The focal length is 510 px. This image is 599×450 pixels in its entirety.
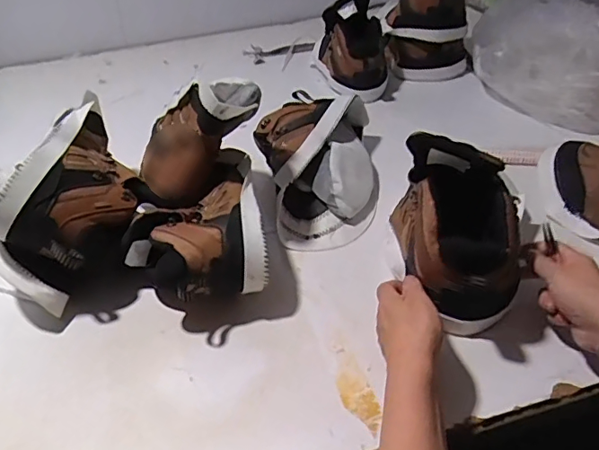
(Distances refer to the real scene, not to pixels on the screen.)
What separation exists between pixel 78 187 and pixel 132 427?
26.0 cm

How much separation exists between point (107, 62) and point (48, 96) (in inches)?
6.48

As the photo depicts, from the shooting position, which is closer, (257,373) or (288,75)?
(257,373)

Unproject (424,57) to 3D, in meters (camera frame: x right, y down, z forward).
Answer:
(0.246, -0.329, 1.009)

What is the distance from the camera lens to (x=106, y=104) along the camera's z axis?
1.158m

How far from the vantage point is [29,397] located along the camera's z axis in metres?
0.511

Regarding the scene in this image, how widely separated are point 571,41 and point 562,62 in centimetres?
3.5

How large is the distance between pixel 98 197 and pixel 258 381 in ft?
0.889

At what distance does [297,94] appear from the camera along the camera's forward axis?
813mm

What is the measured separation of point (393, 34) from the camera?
3.320 feet

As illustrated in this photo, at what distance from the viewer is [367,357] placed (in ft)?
1.707

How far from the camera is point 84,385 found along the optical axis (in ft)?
1.711

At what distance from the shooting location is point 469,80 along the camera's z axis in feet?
3.273

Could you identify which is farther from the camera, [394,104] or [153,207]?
[394,104]

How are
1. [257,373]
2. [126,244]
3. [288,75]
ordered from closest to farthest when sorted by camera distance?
[257,373] < [126,244] < [288,75]

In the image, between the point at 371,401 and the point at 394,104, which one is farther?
the point at 394,104

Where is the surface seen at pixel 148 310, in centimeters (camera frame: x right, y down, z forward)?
(-17.4, 9.8, 59.1)

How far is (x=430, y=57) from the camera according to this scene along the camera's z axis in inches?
39.64

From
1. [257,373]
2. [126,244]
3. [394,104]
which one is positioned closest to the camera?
[257,373]

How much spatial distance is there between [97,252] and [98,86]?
718mm

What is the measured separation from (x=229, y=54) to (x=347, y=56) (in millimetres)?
399

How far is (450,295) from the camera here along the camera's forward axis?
504 millimetres

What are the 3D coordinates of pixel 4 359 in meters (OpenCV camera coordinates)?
(-0.316, 0.144, 0.547)
